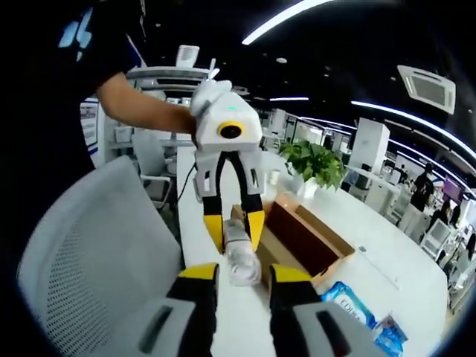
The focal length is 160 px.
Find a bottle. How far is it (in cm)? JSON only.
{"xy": [243, 262], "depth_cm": 11.9}
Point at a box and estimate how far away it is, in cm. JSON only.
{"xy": [298, 241], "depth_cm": 41.6}
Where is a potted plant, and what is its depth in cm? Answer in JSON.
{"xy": [316, 165], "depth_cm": 70.8}
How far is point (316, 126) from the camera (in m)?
5.50
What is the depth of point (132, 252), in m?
0.18
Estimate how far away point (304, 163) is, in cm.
72.2
